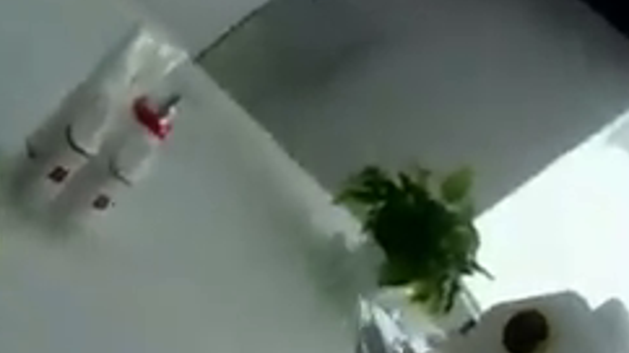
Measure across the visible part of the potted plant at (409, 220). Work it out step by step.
Physical size ≈ 29.5 cm
Edges: (403, 173), (420, 301)
Size in the image = sqrt((420 - 403)^2 + (301 - 173)^2) = 129 px
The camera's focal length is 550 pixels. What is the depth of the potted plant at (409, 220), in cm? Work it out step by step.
Distance = focal length * physical size / size in the image = 550 * 29.5 / 129 = 125.8 cm
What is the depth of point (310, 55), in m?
3.35
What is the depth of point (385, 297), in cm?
122.6
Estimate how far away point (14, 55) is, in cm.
50.9
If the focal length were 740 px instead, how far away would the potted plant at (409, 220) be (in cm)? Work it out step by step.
Distance = focal length * physical size / size in the image = 740 * 29.5 / 129 = 169.2 cm
